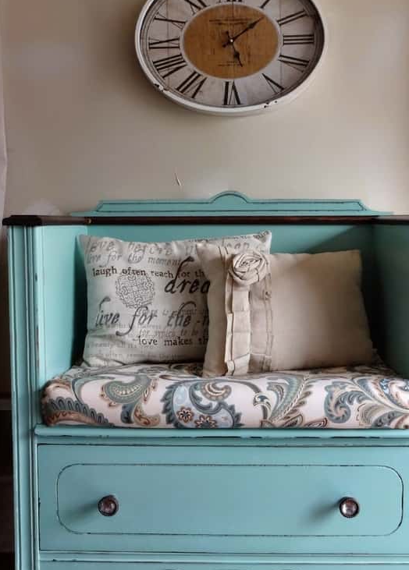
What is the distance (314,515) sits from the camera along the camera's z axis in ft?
4.63

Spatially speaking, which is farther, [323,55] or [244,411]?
[323,55]

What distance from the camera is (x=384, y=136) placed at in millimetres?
1945

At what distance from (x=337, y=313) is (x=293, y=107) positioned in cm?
64

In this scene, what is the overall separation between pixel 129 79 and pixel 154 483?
1.12 metres

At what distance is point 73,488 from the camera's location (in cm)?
145

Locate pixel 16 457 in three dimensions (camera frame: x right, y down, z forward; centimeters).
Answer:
(-39, 36, 147)

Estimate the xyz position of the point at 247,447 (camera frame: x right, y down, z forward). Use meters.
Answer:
(0.09, 0.33, 1.41)

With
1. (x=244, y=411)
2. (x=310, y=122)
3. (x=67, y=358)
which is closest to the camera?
(x=244, y=411)

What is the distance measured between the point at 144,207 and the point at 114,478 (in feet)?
2.55

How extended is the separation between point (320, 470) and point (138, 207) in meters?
0.89

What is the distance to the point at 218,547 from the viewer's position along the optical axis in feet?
4.68

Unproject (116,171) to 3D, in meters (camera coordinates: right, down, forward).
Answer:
(-0.24, -0.31, 1.98)

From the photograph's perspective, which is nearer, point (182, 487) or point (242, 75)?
point (182, 487)

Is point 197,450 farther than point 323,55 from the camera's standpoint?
No

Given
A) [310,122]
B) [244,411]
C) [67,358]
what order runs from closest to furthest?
[244,411]
[67,358]
[310,122]

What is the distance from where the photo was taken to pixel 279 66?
191 centimetres

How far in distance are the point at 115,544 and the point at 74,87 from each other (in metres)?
1.22

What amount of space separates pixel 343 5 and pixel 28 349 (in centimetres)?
125

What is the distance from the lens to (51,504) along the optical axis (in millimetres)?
1457

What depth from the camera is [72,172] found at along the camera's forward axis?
6.53 feet

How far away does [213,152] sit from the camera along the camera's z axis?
1.96 meters

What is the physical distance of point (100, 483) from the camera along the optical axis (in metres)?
1.44
